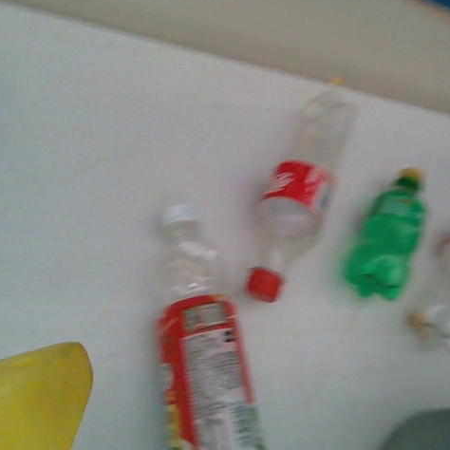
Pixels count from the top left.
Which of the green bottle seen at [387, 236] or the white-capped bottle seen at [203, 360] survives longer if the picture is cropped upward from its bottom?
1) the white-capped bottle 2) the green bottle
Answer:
2) the green bottle
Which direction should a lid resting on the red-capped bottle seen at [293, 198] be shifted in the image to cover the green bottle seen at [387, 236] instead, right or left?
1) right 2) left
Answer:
1) right
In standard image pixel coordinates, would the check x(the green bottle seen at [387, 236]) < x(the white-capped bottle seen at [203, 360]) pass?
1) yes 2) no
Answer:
2) no
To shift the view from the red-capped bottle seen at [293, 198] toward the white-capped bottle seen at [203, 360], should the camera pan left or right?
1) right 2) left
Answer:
2) left
